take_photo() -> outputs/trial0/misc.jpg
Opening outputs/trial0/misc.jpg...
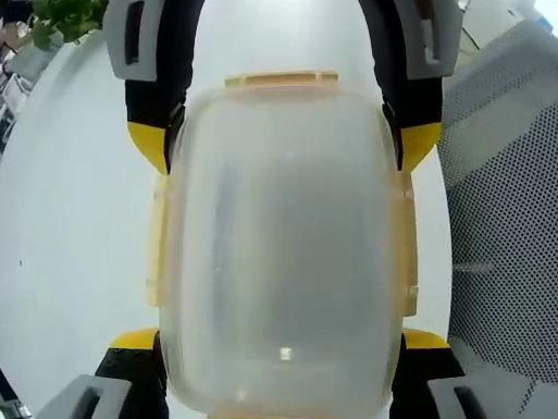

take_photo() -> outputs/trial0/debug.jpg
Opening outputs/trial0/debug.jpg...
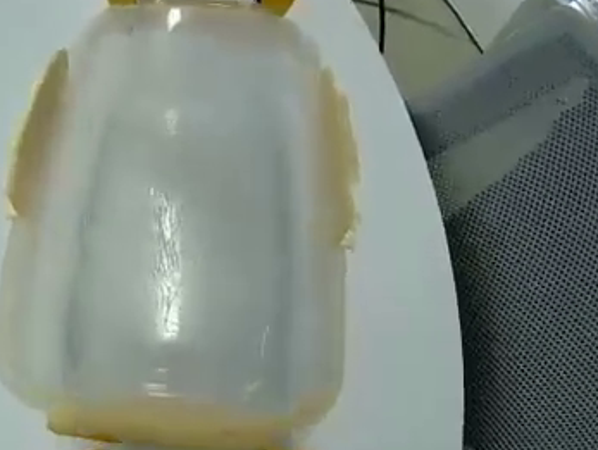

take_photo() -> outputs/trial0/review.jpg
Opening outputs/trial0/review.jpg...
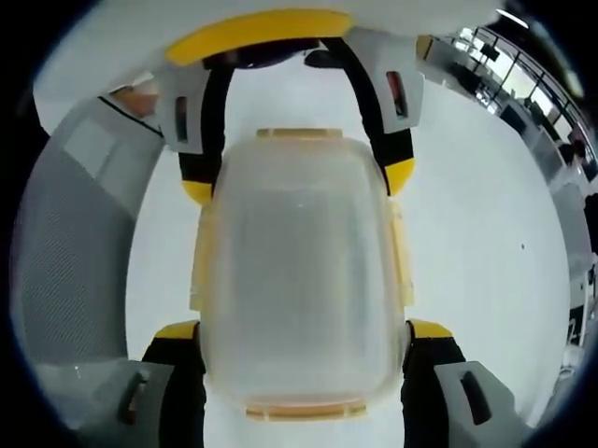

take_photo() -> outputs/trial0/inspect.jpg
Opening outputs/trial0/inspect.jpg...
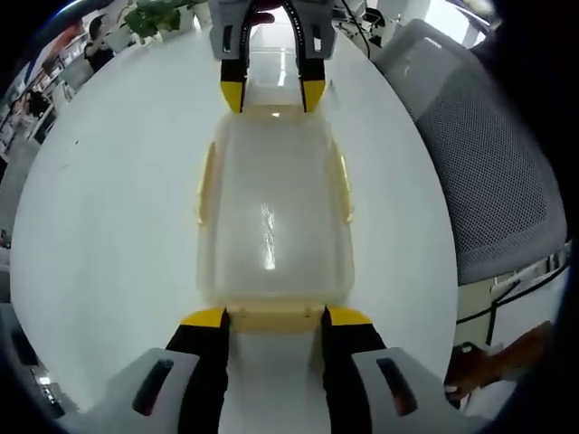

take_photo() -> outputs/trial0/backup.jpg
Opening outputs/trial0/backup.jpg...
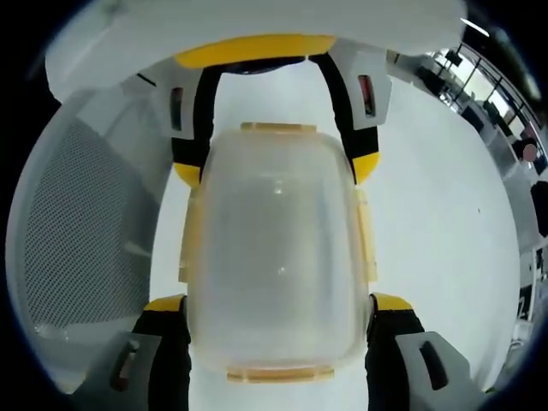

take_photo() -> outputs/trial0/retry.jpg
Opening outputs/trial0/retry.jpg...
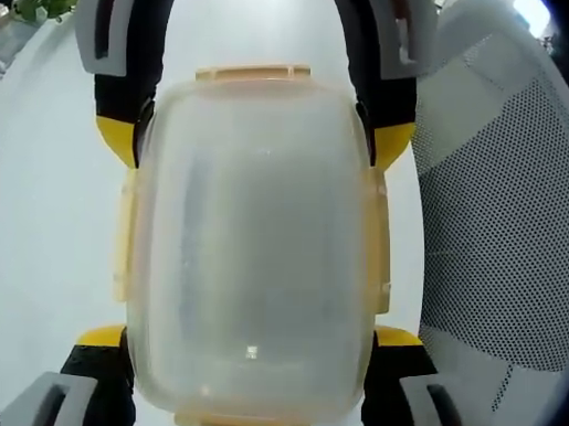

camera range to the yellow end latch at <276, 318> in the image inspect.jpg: 10.9 cm
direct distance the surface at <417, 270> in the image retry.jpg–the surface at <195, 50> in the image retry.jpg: 30.4 cm
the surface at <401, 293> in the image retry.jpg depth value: 15.2 cm
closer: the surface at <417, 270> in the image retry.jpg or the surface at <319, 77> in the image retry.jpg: the surface at <417, 270> in the image retry.jpg
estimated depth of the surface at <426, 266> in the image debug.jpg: 21.4 cm
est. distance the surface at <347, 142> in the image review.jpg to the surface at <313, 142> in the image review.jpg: 2.9 cm
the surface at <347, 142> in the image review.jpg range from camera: 14.8 cm
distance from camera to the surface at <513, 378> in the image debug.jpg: 21.3 cm
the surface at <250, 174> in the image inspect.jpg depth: 14.5 cm
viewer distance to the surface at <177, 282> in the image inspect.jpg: 12.5 cm
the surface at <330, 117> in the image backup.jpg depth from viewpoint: 24.8 cm
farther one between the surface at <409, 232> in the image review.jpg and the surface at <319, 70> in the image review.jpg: the surface at <319, 70> in the image review.jpg
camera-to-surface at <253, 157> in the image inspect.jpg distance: 15.0 cm
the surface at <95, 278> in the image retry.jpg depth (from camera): 14.5 cm
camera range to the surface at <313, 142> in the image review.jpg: 14.6 cm
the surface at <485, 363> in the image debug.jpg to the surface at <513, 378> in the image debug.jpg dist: 2.7 cm
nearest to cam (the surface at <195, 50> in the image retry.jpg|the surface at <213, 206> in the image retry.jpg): the surface at <213, 206> in the image retry.jpg
